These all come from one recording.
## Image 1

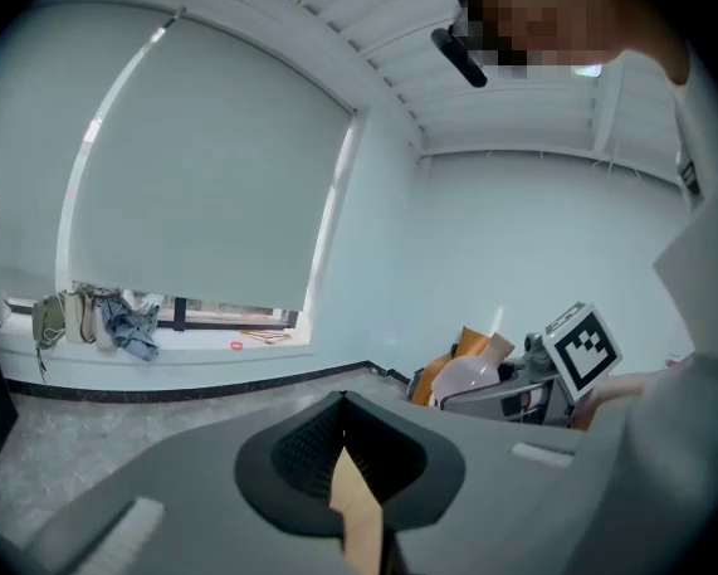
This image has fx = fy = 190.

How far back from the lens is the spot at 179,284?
0.86 metres

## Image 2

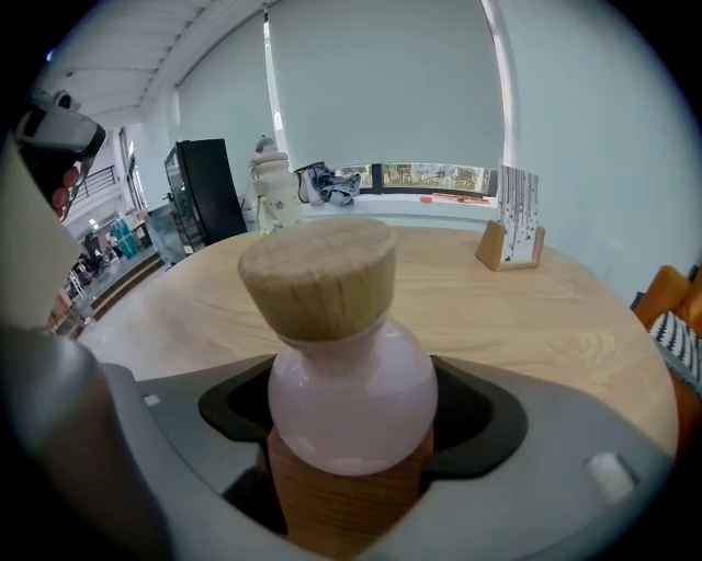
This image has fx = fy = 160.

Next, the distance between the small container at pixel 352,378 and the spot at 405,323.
0.08 metres

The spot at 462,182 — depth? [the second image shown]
1.10 metres

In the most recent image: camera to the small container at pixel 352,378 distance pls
0.06 metres

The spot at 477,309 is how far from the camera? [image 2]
0.13 metres

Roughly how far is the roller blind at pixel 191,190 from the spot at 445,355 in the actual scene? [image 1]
2.27 metres

